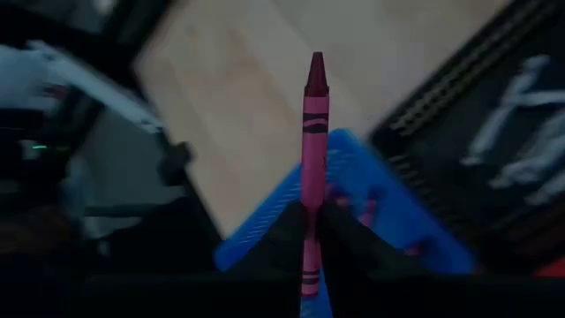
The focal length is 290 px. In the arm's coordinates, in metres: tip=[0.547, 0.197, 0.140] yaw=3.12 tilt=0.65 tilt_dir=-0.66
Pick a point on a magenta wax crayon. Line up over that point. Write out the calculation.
Magenta wax crayon: at (311, 151)
Going straight down, the gripper lands at: (390, 185)
Error right in the picture ≈ 0.009 m, after correcting for the viewing angle (in raw pixels, the point is left of the landing spot)
Error up in the picture ≈ 0.021 m
Picture right, in the arm's axes = (cos(yaw), sin(yaw)) = (cos(3.12), sin(3.12)) = (-1.000, 0.022)
Picture up, in the arm's axes = (-sin(yaw), cos(yaw)) = (-0.022, -1.000)
Move = error right · picture right + error up · picture up = 0.009 · (-1.000, 0.022) + 0.021 · (-0.022, -1.000) = (-0.009, -0.021) m
Target = tip + move = (0.547, 0.197) + (-0.009, -0.021) = (0.538, 0.176) m
Distance to move = √((-0.009)² + (-0.021)²) = 0.023 m
Lined up before moving (within 0.02 m)? 0.023 ≥ 0.02, so no
